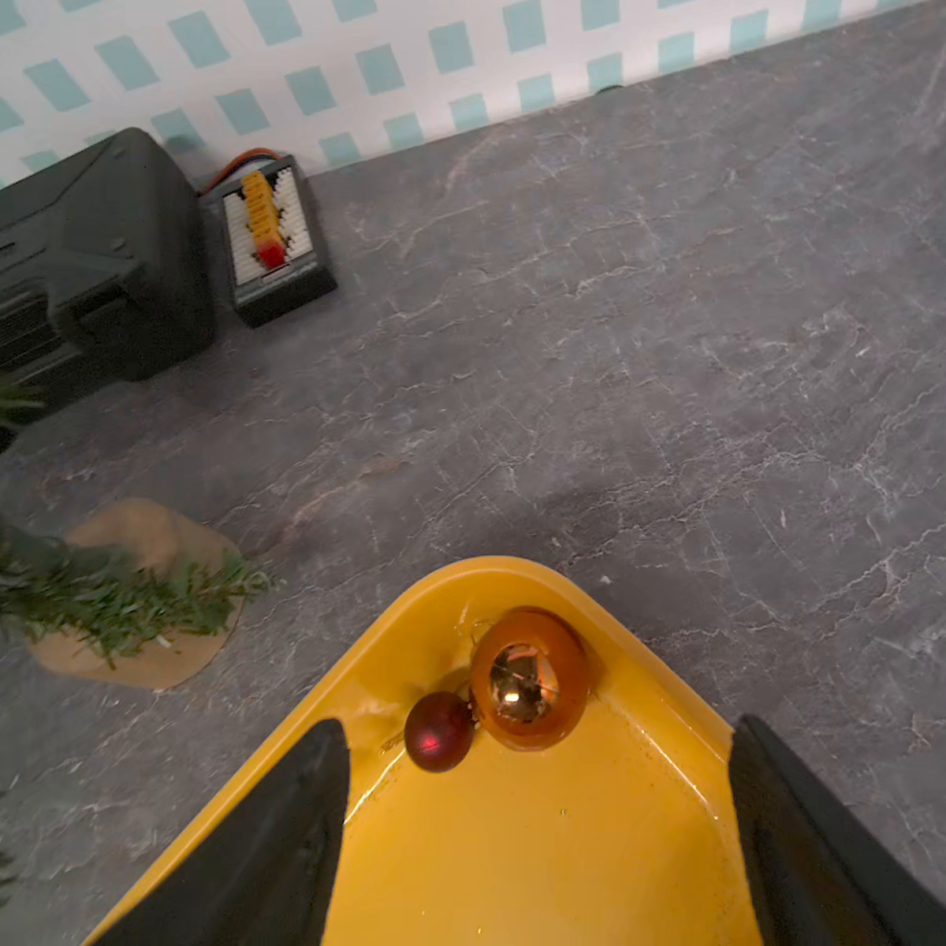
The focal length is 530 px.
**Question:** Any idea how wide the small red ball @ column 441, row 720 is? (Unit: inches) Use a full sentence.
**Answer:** The width of the small red ball @ column 441, row 720 is 1.1 in.

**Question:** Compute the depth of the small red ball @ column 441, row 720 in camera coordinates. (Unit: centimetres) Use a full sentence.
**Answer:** From where the picture was taken, the small red ball @ column 441, row 720 is about 21.2 cm away.

